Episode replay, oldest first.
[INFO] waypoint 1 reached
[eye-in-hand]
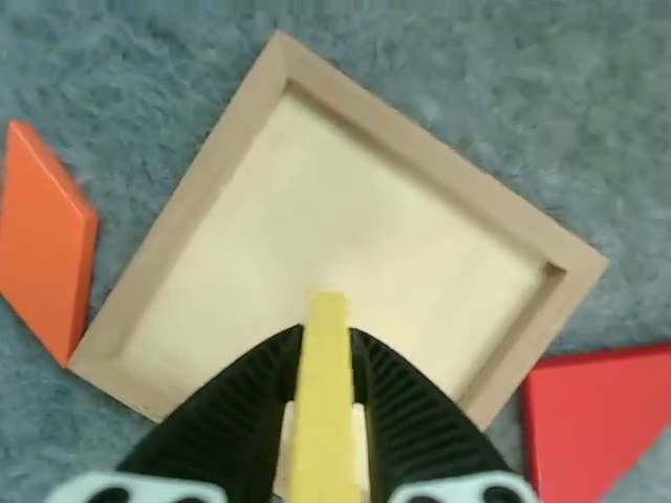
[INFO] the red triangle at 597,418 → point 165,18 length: 18.1cm
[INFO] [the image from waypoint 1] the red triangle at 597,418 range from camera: 15.1cm
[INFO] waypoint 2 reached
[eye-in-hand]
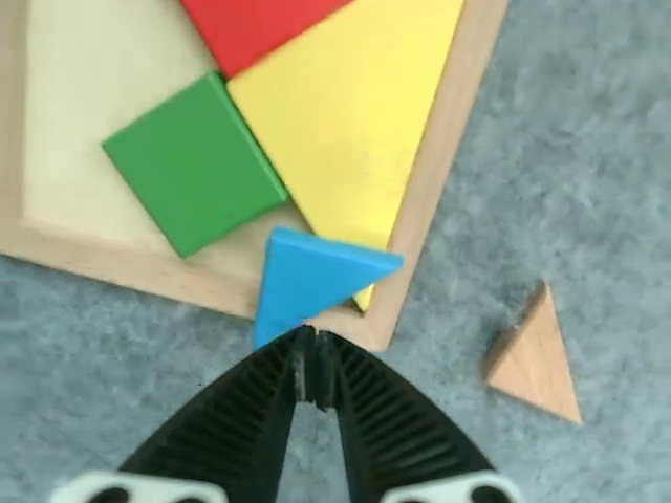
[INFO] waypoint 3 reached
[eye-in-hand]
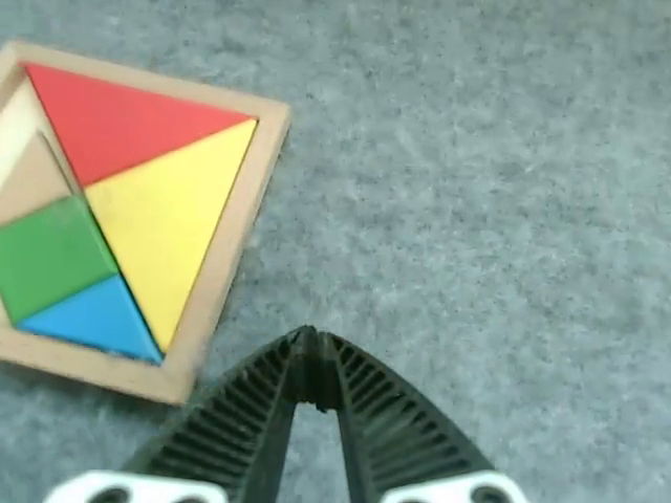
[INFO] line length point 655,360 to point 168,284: 16.9cm
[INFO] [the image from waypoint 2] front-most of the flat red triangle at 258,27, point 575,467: the flat red triangle at 258,27
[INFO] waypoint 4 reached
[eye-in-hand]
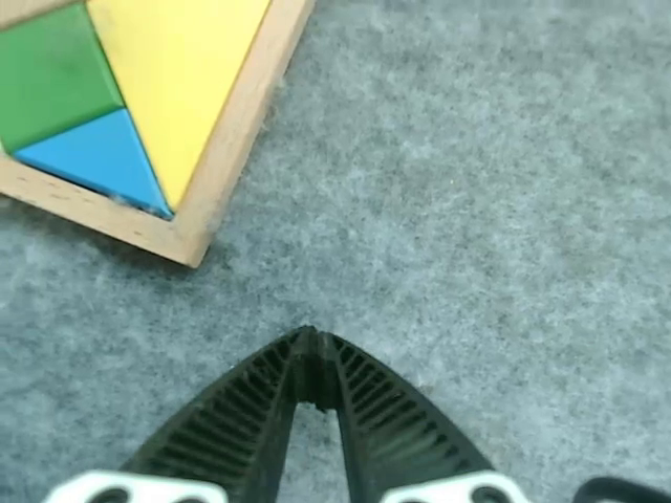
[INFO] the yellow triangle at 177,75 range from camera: 13.5cm
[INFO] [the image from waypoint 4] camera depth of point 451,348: 13.7cm
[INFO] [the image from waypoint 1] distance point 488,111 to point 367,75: 3.9cm
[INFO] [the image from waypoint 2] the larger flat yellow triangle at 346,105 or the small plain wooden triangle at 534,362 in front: the larger flat yellow triangle
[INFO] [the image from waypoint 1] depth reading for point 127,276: 14.2cm
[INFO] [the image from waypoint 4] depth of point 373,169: 14.3cm
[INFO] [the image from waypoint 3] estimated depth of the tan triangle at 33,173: 16.9cm
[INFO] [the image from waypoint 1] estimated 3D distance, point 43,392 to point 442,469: 13.5cm
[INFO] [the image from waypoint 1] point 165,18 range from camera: 13.9cm
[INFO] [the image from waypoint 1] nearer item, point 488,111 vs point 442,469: point 442,469
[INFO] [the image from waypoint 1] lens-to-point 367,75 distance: 14.4cm
